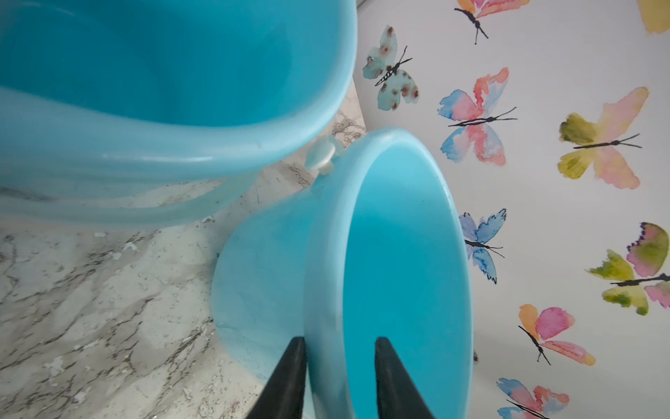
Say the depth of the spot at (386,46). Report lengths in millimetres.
~464 mm

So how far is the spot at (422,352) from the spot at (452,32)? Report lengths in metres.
~0.458 m

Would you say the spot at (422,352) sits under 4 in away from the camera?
No

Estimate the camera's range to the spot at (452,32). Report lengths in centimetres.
~39.6 cm

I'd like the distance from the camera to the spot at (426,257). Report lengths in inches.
~8.4 in

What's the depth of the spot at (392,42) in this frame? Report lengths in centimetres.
~45.6 cm

